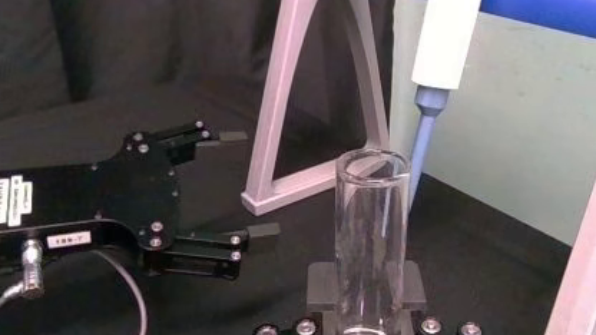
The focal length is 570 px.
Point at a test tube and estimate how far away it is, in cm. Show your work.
Pixel: (373, 178)
Edge pixels: (337, 271), (403, 271)
Size in the image = 403 − 337 = 66 px
True size ≈ 1.6 cm
Depth = focal length × true size / size in the image = 570 × 1.6 / 66 = 13.8 cm
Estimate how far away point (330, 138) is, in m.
0.647
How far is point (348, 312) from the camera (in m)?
0.141
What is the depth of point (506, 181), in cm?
85.6
